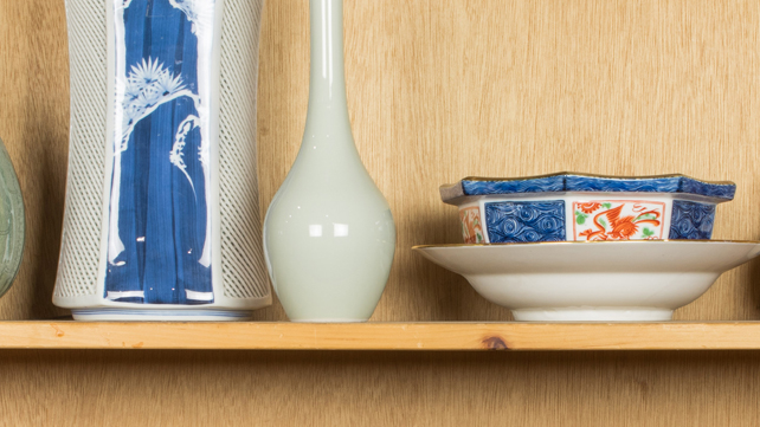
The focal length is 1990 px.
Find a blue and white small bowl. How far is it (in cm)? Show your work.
Pixel: (586, 208)
Endpoints: (445, 201), (732, 198)
Size in the image = √((732 − 445)² + (201 − 198)²) = 287 px
Physical size ≈ 20.0 cm
Depth = focal length × physical size ÷ size in the image = 1990 × 20.0 ÷ 287 = 138.7 cm
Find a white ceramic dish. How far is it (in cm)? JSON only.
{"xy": [596, 275], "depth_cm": 139.0}
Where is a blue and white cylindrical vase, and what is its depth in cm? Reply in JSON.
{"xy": [163, 133], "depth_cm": 142.1}
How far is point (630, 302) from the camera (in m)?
1.405
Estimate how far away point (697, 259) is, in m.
1.387
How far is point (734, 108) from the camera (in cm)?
155.0
